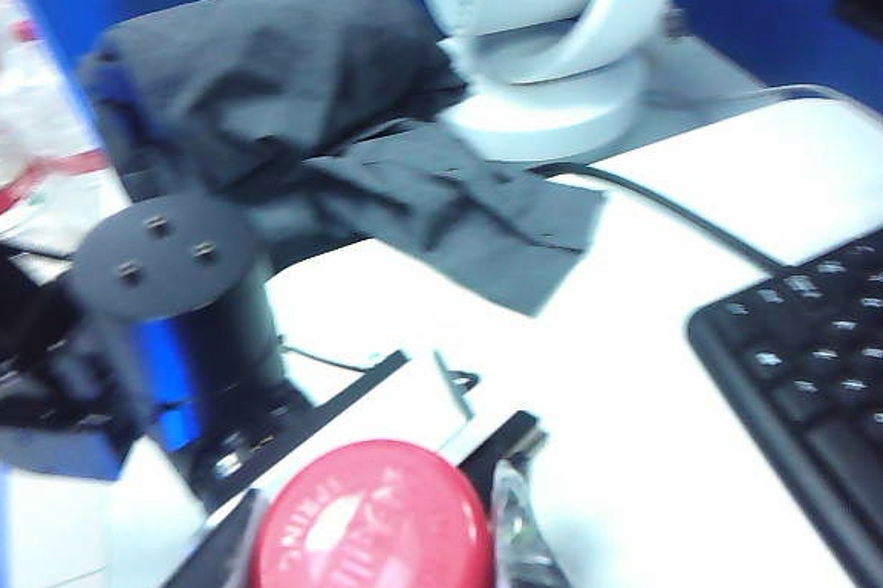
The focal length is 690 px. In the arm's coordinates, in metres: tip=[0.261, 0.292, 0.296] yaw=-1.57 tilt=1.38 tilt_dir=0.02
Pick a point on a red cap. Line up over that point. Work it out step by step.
Red cap: at (372, 513)
Going straight down, the gripper lands at: (380, 498)
Error right in the image ≈ -0.001 m
Error up in the image ≈ -0.003 m
Image right, in the arm's axes = (cos(yaw), sin(yaw)) = (cos(-1.57), sin(-1.57)) = (0.001, -1.000)
Image up, in the arm's axes = (-sin(yaw), cos(yaw)) = (1.000, 0.001)
Move = error right × image right + error up × image up = -0.001 × (0.001, -1.000) + (-0.003) × (1.000, 0.001) = (-0.003, 0.001) m
New position = tip + move = (0.261, 0.292) + (-0.003, 0.001) = (0.258, 0.293) m
Distance to move = √((-0.003)² + 0.001²) = 0.003 m
Already lined up (within 0.02 m)? 0.003 < 0.02, so yes
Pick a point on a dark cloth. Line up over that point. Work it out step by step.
Dark cloth: at (285, 77)
Going straight down, the gripper lands at: (380, 498)
Error right in the image ≈ -0.117 m
Error up in the image ≈ 0.352 m
Image right, in the arm's axes = (cos(yaw), sin(yaw)) = (cos(-1.57), sin(-1.57)) = (0.001, -1.000)
Image up, in the arm's axes = (-sin(yaw), cos(yaw)) = (1.000, 0.001)
Move = error right × image right + error up × image up = -0.117 × (0.001, -1.000) + 0.352 × (1.000, 0.001) = (0.352, 0.117) m
New position = tip + move = (0.261, 0.292) + (0.352, 0.117) = (0.613, 0.409) m
Distance to move = √(0.352² + 0.117²) = 0.371 m
Already lined up (within 0.02 m)? 0.371 ≥ 0.02, so no
